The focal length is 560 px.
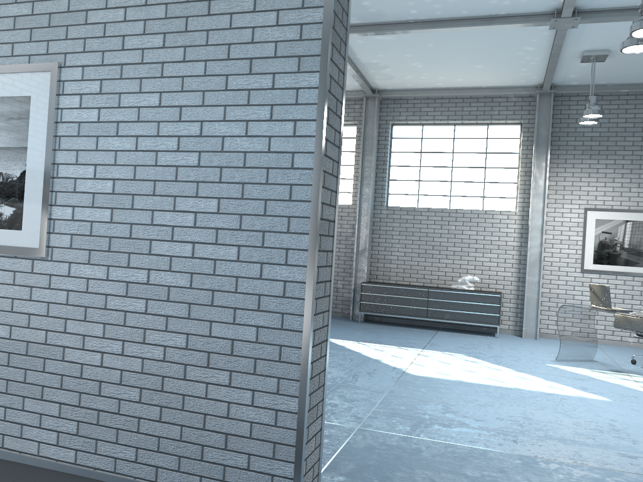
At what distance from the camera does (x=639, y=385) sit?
5.87 meters

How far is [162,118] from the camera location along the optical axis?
8.84ft

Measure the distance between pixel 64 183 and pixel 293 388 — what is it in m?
1.58

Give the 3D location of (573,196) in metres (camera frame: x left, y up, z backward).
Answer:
(-4.00, 0.71, -8.84)

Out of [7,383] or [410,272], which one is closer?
[7,383]

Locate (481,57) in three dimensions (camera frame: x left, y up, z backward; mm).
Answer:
(-2217, 2548, -7724)

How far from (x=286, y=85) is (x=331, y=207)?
598 millimetres

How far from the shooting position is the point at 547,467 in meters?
3.38

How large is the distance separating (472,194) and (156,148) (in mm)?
7608

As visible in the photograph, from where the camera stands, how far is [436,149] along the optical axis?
9.72m

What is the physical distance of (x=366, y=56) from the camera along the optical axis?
7.97 m

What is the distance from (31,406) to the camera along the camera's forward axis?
2890mm

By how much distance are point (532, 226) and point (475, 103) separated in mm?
2270

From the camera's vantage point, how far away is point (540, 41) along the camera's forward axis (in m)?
7.01

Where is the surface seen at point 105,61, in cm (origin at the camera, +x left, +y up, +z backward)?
(109, 90, -281)

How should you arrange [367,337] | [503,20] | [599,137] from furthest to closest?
[599,137] > [367,337] > [503,20]

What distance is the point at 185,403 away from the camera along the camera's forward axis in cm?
261

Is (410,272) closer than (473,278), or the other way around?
(473,278)

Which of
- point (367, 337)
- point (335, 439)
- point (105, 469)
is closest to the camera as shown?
point (105, 469)

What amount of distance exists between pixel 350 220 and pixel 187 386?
7491 millimetres

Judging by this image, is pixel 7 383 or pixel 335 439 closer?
pixel 7 383

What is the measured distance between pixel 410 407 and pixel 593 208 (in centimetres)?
582

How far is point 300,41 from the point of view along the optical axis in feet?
8.16
